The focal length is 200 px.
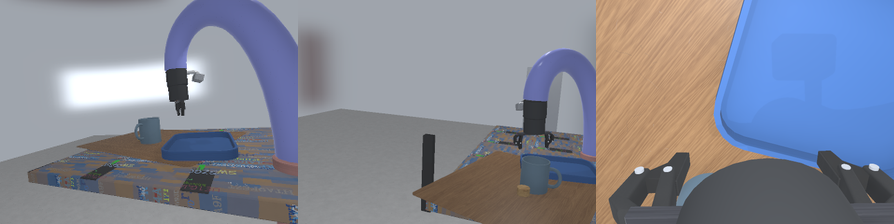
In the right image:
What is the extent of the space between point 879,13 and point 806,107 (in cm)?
11.1

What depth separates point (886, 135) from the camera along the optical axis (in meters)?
0.24

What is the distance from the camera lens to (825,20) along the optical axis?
190 mm

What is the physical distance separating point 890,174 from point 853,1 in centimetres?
20.0

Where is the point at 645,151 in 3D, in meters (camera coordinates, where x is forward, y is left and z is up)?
(0.220, 0.110, -0.043)

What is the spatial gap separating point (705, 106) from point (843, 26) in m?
0.16

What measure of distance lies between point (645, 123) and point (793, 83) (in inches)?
6.28

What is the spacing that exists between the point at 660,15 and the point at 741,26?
0.08 metres

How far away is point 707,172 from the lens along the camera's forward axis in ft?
0.78

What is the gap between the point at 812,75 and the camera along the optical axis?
8.14 inches

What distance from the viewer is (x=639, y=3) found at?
173 millimetres

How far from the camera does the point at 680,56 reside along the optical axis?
19.1 centimetres

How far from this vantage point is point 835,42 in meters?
0.20

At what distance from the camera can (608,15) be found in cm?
17.4

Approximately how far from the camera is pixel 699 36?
187 millimetres

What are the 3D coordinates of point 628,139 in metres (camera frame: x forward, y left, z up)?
(0.214, 0.126, -0.030)

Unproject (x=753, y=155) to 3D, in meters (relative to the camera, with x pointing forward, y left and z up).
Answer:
(0.235, -0.009, -0.051)
